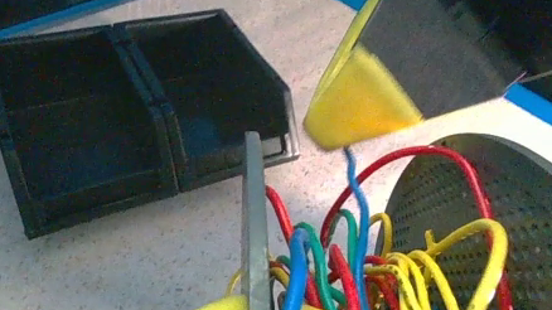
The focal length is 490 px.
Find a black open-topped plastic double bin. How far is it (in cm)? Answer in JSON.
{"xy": [124, 115], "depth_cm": 48.0}
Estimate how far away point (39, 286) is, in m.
0.36
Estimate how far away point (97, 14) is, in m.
0.62
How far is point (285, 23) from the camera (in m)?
0.68
